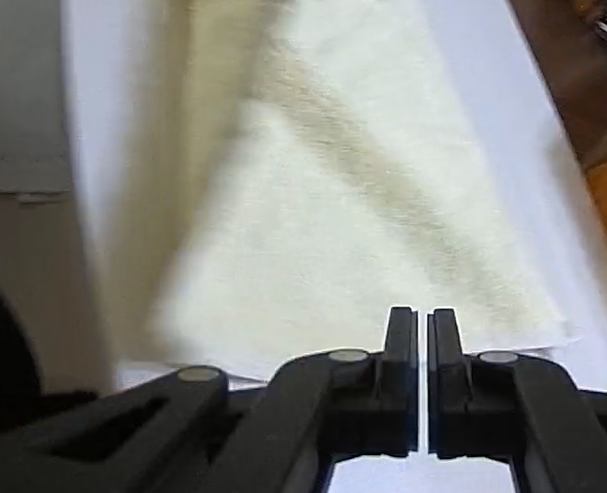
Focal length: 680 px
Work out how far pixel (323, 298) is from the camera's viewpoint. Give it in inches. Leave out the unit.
10
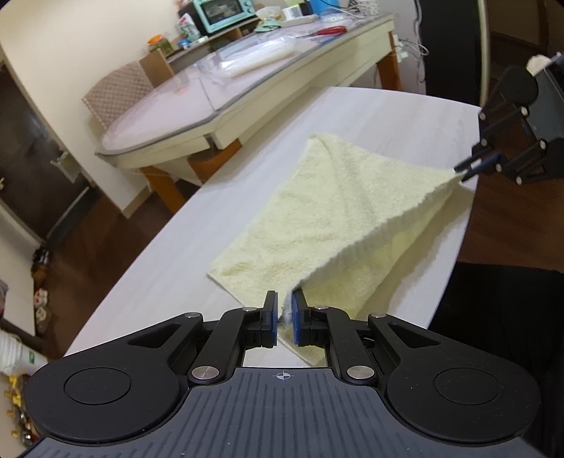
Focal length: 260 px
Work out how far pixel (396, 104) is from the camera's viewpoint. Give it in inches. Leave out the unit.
16
